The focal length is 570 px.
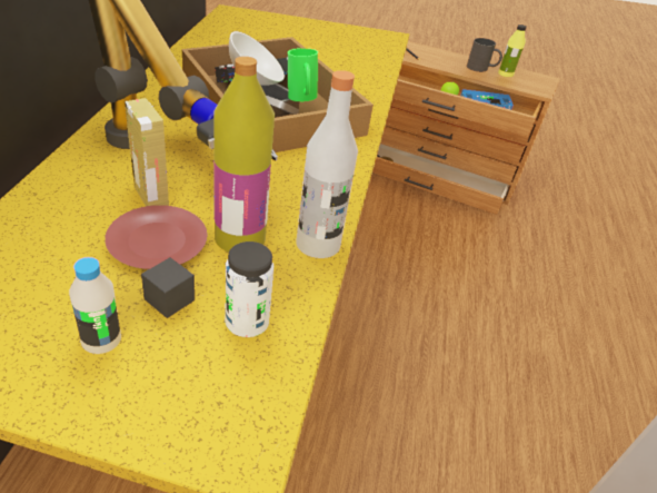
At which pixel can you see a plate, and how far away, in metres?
[155,236], 0.943 metres

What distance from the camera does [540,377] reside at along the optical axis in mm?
1669

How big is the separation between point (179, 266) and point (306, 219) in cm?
22.0

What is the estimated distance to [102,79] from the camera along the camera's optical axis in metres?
1.06

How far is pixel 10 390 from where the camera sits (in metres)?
0.69

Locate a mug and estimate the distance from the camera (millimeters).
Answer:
(302, 75), 1256 millimeters

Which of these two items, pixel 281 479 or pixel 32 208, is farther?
pixel 32 208

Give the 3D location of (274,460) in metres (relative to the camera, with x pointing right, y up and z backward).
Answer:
(-0.064, -0.252, -0.671)

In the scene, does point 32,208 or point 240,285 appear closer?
point 240,285

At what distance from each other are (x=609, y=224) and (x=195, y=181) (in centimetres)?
178.6

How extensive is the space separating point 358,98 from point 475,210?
1.12m

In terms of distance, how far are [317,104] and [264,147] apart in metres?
0.59

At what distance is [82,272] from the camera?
0.67 meters

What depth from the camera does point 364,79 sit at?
5.018 feet

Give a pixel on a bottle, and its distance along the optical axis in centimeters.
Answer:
(242, 158), 82.6 centimeters

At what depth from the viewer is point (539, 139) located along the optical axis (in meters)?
2.77

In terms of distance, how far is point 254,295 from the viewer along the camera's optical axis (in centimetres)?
75.0

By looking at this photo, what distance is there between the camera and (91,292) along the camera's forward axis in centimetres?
68.7

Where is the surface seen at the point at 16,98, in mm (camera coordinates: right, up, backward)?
(-589, 280, -1031)

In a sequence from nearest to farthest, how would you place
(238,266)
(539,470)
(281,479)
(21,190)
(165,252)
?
(281,479), (238,266), (165,252), (21,190), (539,470)
